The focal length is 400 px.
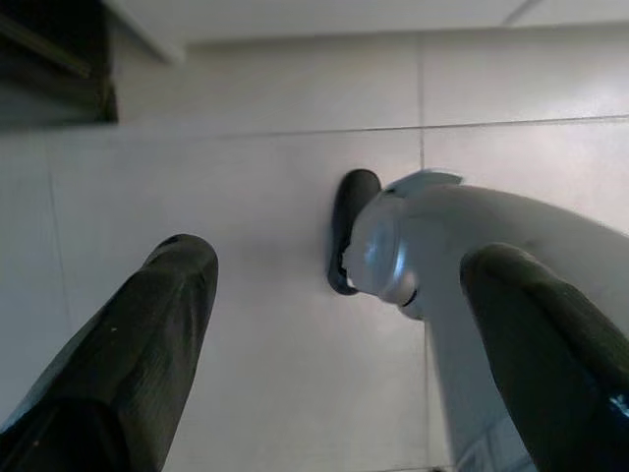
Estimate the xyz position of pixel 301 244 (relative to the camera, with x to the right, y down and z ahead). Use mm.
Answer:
(-25, 14, 600)

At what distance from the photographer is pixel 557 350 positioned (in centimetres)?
6.7

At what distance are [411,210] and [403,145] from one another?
1.177 feet

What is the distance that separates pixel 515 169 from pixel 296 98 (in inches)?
13.45

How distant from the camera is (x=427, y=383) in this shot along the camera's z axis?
24.91 inches

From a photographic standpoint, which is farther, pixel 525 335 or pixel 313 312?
pixel 313 312

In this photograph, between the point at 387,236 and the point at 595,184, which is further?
the point at 595,184

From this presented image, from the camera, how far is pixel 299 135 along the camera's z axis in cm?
58.3

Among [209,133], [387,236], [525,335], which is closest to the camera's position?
[525,335]

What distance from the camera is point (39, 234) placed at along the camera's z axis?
23.49 inches

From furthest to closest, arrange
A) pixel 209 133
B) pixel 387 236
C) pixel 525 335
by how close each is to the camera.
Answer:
1. pixel 209 133
2. pixel 387 236
3. pixel 525 335

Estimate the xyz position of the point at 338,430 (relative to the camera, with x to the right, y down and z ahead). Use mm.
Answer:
(33, 313, 641)

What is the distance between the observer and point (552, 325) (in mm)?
68

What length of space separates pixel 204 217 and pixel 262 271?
11.7 centimetres

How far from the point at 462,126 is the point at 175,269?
58.7 cm

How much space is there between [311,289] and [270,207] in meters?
0.137

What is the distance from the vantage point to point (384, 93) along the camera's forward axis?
1.910ft

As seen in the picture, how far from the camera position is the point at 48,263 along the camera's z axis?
603 mm

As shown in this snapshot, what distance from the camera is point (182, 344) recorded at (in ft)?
0.245

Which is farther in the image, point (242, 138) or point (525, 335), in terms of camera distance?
point (242, 138)

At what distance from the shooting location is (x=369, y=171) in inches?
23.15

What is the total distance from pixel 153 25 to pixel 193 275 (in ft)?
1.464

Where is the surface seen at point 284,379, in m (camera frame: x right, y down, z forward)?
(-0.052, 0.225, 0.626)
